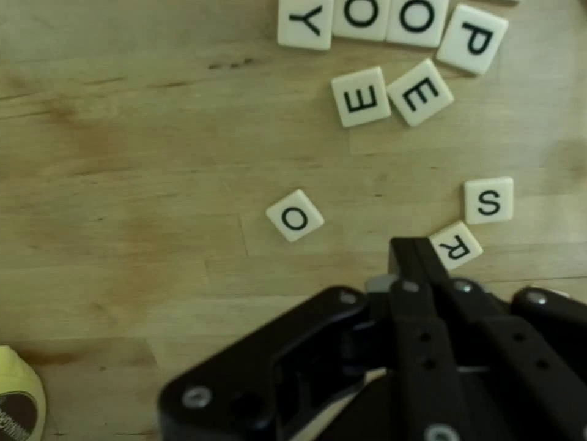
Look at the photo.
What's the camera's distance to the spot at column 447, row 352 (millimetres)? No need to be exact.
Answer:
90
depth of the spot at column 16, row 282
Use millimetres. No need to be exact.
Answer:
235
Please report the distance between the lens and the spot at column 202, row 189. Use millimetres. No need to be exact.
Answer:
196
